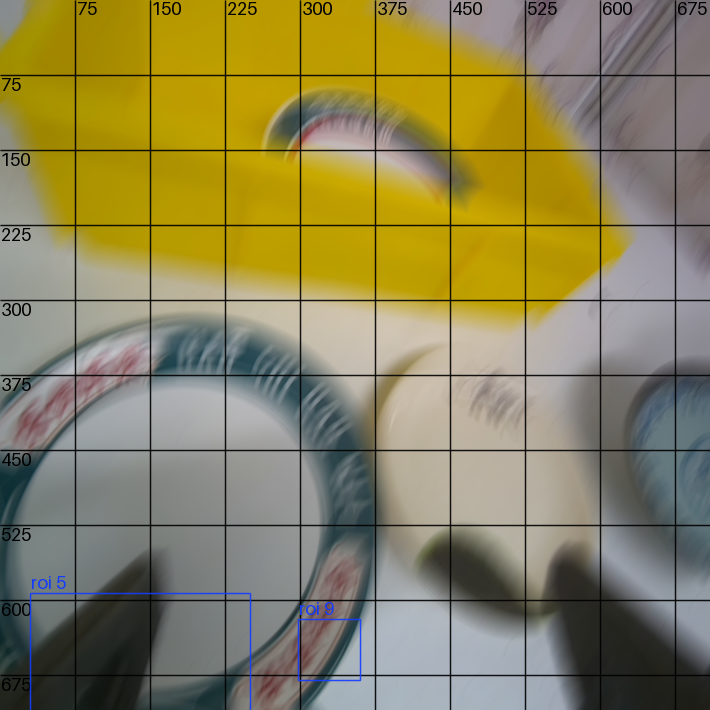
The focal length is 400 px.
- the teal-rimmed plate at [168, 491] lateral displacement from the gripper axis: Left by 9 cm
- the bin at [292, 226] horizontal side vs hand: Left
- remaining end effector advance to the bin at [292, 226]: 18 cm
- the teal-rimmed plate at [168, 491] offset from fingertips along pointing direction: 8 cm
